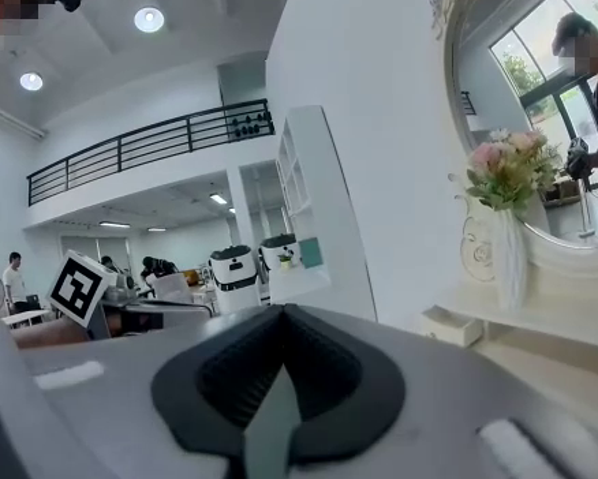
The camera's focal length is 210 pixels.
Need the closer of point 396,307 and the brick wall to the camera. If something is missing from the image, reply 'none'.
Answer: none
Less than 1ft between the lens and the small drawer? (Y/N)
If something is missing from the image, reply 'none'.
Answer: N
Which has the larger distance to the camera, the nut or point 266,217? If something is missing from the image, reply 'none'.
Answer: none
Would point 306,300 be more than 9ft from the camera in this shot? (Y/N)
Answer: N
